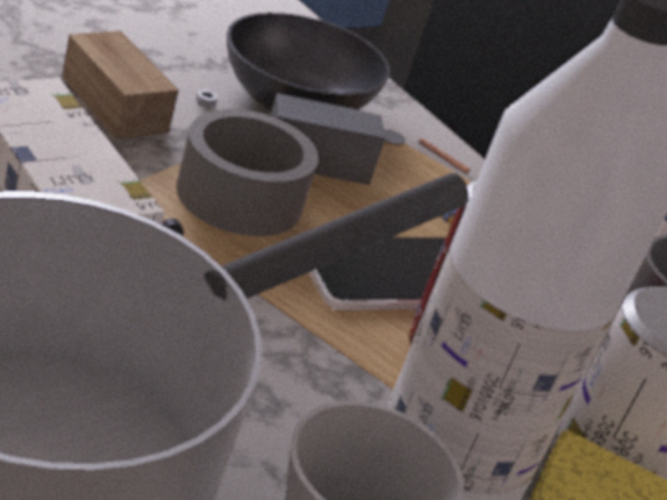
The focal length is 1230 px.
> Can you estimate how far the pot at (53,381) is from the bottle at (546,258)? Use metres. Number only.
0.292
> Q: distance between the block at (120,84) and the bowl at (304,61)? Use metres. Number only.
0.223
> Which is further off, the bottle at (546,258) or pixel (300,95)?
pixel (300,95)
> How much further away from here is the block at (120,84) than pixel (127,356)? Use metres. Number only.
0.224
